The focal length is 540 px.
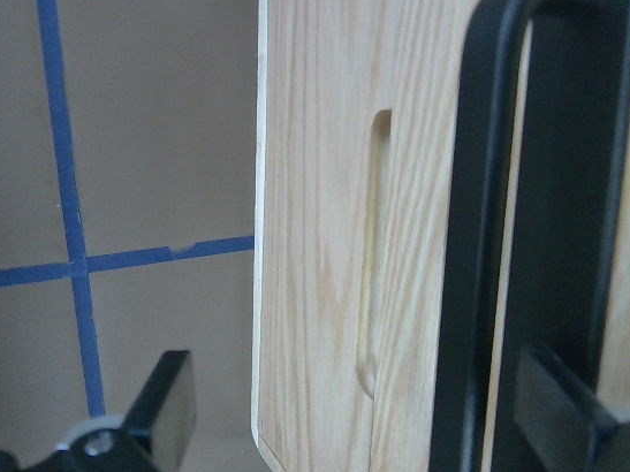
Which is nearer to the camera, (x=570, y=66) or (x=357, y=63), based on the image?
(x=570, y=66)

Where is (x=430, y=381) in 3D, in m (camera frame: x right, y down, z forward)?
(0.042, 0.053, 0.197)

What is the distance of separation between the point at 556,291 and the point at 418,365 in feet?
0.245

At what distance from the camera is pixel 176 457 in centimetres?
12.8

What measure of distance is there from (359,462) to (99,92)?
9.59 inches

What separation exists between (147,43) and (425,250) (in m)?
0.217

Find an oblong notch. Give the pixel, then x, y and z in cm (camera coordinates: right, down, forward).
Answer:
[373, 248], at (2.5, 0.5, 23.2)

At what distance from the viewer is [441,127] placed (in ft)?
0.614

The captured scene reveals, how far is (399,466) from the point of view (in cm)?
21.8

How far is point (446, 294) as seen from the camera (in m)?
0.140

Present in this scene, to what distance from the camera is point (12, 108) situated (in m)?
0.292

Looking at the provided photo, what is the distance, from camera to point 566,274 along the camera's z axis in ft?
0.456

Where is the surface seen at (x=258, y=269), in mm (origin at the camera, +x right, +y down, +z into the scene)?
(-38, 23, 362)

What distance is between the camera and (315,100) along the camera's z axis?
272 millimetres

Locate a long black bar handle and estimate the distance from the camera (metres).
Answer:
[479, 248], 0.128 metres

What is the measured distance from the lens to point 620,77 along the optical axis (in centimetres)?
12.7

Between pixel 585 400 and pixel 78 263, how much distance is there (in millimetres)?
286

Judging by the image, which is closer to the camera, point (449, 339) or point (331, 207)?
point (449, 339)

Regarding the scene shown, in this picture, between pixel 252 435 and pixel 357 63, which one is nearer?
pixel 357 63
